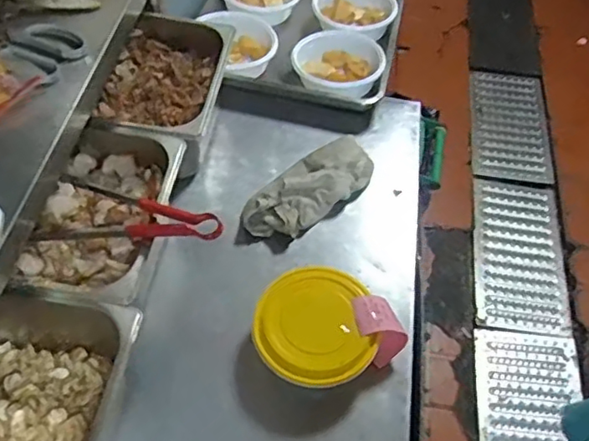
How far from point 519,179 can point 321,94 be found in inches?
53.24

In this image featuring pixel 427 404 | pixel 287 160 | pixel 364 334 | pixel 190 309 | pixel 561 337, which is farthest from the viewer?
pixel 561 337

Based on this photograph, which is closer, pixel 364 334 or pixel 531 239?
pixel 364 334

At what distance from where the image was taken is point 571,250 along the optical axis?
2087 millimetres

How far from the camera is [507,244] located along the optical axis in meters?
2.064

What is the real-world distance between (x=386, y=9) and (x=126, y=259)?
0.829 meters

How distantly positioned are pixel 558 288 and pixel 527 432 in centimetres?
51.0

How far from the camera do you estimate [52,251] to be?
2.603 feet

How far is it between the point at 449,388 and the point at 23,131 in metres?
1.311

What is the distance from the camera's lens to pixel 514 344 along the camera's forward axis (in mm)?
1823

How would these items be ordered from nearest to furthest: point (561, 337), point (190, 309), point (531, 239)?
1. point (190, 309)
2. point (561, 337)
3. point (531, 239)

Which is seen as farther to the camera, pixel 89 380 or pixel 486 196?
pixel 486 196

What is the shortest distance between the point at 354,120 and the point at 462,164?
3.877ft

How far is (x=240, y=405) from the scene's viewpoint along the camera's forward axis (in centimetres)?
80.7

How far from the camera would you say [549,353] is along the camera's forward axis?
180.1 centimetres

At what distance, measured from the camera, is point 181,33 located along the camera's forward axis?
105.7 cm

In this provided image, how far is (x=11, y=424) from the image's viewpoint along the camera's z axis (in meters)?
0.738

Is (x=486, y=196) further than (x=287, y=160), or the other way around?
(x=486, y=196)

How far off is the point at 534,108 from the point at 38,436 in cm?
234.5

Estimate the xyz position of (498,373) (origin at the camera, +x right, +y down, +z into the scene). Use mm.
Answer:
(603, 455, 1764)

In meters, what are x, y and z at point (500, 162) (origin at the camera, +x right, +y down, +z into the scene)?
(0.794, -0.224, 2.293)

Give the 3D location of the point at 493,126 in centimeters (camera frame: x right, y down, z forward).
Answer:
(81.0, -38.4, 243.0)

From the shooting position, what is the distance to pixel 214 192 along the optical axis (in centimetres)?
103.1
